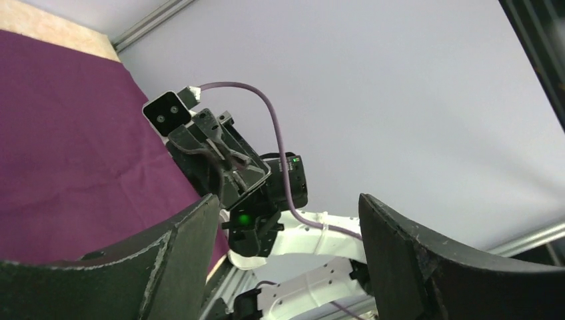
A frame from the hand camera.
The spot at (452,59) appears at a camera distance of 75.4 cm.
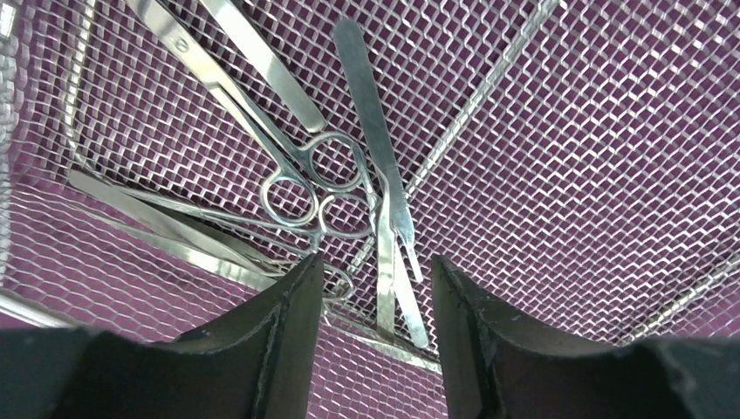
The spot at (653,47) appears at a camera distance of 14.3 cm.
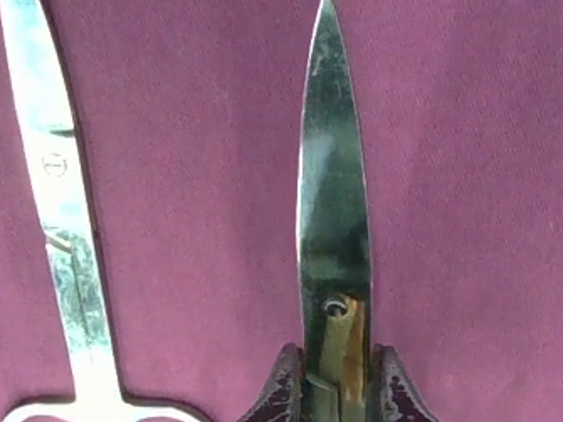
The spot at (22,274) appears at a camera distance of 16.0 cm.
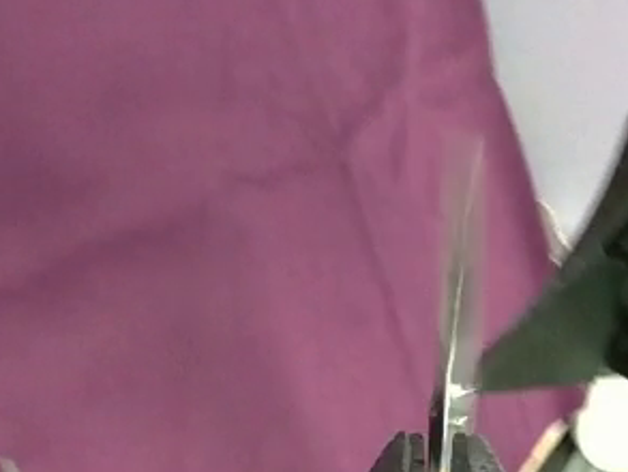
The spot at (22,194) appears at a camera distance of 39.2 cm.
